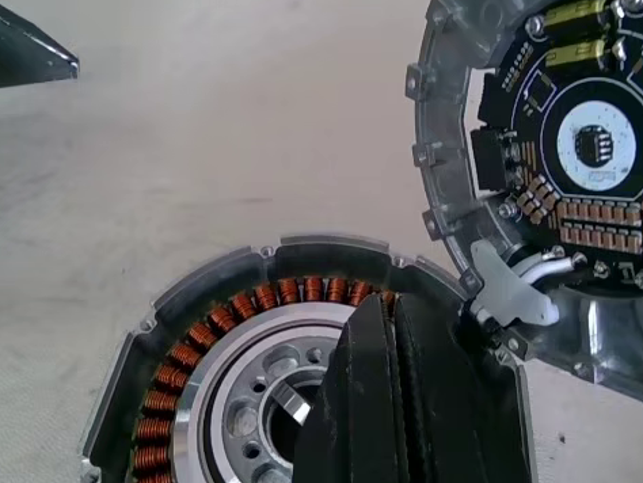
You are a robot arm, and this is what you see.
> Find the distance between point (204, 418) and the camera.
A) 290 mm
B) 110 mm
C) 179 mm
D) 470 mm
B
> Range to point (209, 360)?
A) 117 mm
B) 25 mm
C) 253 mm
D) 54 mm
A
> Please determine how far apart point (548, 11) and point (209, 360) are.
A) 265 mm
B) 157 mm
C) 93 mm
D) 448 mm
C
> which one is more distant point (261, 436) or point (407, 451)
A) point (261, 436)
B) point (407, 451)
A
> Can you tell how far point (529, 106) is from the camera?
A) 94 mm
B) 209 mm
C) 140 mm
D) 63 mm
A
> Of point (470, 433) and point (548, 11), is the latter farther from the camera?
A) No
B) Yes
B
